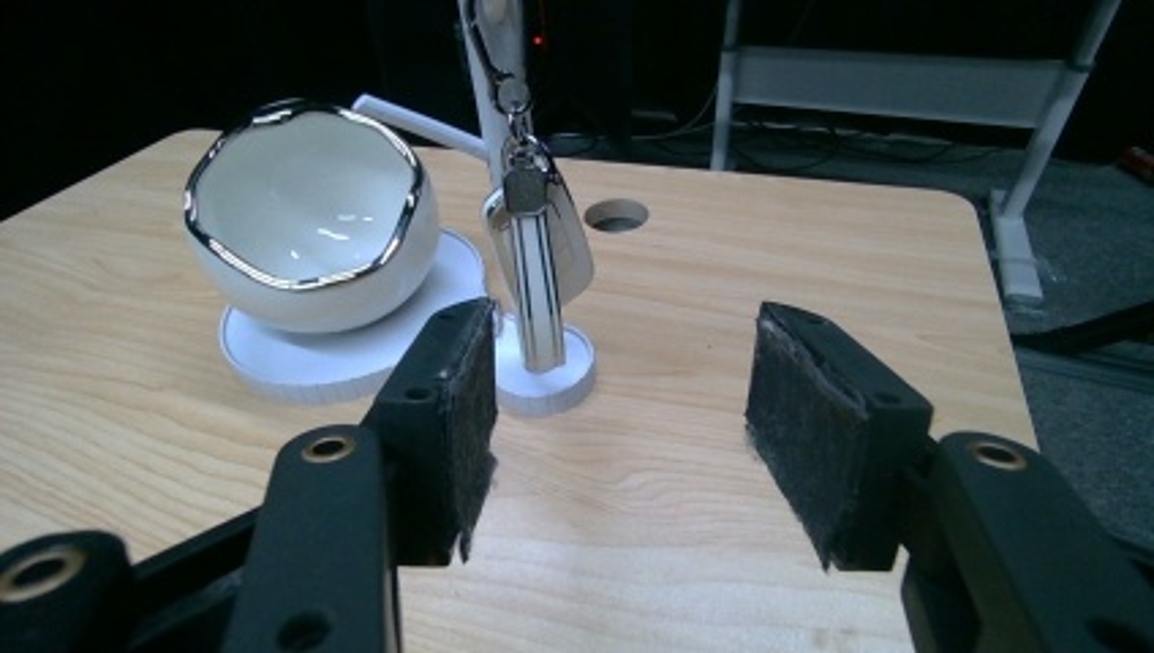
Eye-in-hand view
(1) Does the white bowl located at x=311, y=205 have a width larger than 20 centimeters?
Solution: No.
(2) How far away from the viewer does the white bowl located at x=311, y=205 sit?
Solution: Around 37.4 centimeters.
